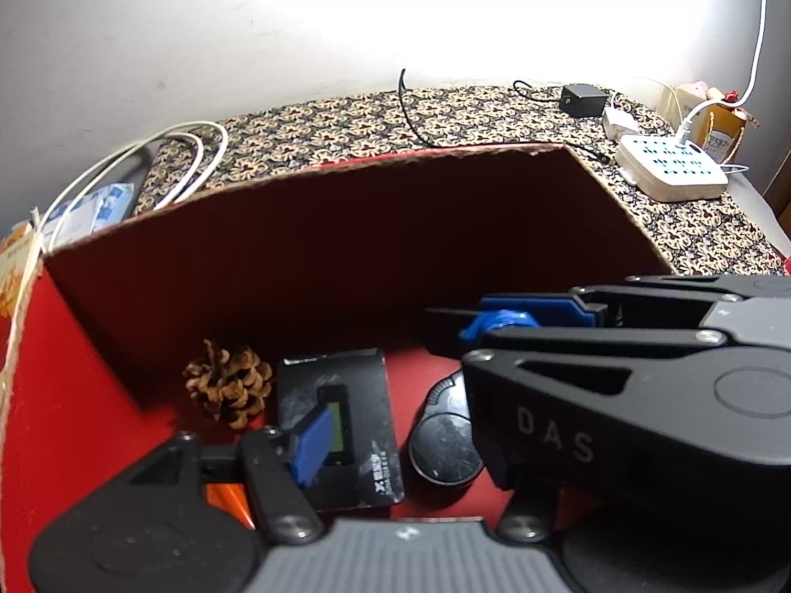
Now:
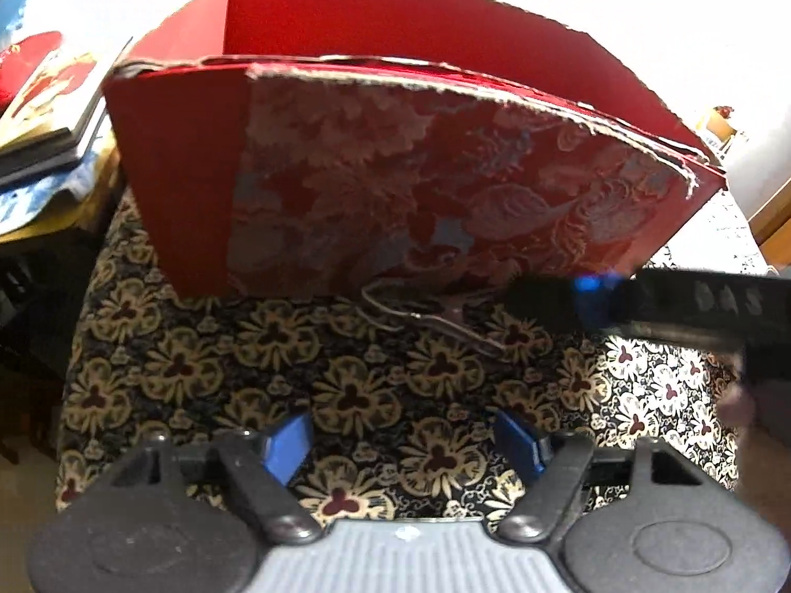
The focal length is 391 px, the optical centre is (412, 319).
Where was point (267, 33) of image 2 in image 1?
[129, 318]
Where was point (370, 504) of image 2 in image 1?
out of view
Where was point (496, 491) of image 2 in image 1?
out of view
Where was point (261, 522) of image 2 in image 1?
on the gripper
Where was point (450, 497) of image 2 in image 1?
out of view
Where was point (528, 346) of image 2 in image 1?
out of view
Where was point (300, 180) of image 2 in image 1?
out of view
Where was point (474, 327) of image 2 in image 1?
out of view
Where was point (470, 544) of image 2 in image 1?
on the gripper
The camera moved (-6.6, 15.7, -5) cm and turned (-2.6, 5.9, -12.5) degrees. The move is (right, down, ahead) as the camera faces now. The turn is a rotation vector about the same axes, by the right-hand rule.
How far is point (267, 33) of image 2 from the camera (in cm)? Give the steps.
Match in image 1: (129, 318)
Lens distortion: too large to triangulate
Depth ≈ 20.5 cm
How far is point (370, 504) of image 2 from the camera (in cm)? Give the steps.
Match in image 1: out of view, so can't triangulate
Depth ≈ 15.6 cm
